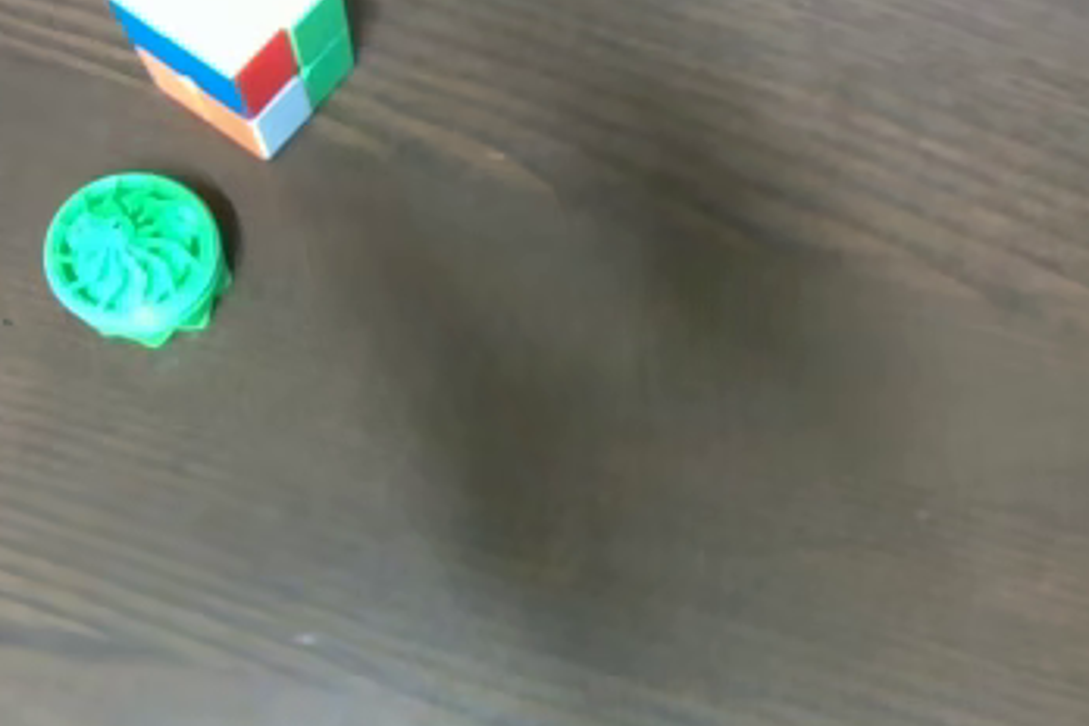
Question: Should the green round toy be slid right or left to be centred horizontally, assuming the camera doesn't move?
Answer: right

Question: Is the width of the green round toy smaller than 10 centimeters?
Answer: yes

